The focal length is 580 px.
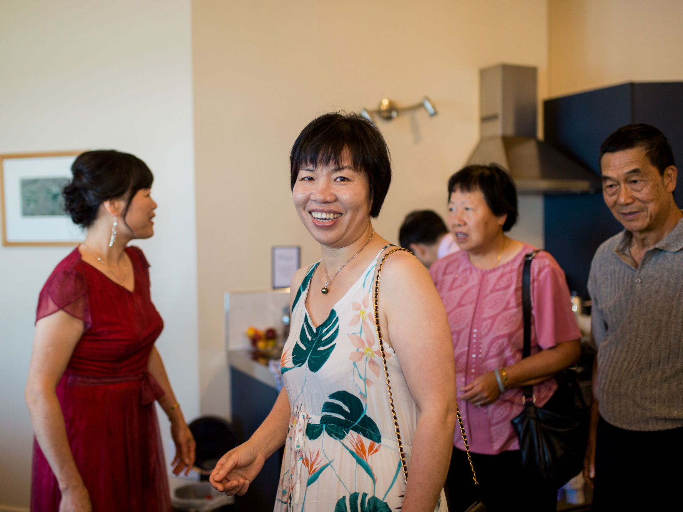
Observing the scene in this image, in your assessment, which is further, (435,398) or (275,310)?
(275,310)

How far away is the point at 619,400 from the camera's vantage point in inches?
68.3

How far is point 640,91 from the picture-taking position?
10.2ft

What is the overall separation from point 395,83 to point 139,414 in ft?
7.82

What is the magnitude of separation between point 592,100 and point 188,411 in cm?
290

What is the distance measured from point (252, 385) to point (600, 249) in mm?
1688

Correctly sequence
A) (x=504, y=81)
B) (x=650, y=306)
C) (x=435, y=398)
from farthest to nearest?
(x=504, y=81) > (x=650, y=306) > (x=435, y=398)

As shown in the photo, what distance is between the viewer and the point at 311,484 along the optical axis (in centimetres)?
120

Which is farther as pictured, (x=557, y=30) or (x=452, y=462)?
(x=557, y=30)

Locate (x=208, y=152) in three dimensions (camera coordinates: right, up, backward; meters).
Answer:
(-0.68, 0.53, -2.97)

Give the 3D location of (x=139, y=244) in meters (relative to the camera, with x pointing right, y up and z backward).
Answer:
(-1.06, 0.06, -3.05)

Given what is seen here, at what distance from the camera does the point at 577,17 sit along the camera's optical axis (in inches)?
153

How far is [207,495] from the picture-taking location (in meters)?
2.86

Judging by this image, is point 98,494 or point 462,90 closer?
point 98,494

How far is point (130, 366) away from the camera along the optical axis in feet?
6.13

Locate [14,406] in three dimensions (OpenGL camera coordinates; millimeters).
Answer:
(-1759, -811, -3138)

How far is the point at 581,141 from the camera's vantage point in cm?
352

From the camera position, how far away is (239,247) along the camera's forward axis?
308cm

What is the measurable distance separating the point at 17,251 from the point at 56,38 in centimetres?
115

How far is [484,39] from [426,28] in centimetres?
43

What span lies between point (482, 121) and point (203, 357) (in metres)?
2.22

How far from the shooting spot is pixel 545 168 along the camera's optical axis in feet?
11.0

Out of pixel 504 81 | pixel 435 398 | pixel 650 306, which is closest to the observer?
pixel 435 398
